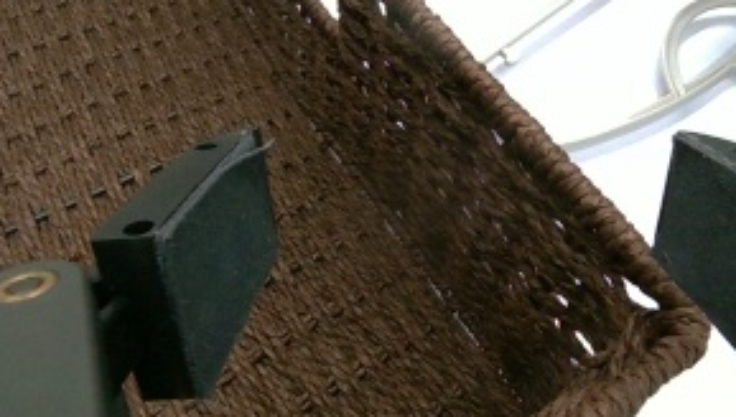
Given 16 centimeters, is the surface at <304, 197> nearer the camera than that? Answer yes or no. no
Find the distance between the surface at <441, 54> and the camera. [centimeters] 14.2 centimeters
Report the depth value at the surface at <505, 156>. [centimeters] 13.5 centimeters
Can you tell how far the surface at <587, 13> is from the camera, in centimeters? 32.3 centimeters
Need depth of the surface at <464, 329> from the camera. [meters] 0.221 meters
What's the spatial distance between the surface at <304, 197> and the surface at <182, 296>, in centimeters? 17.6 centimeters
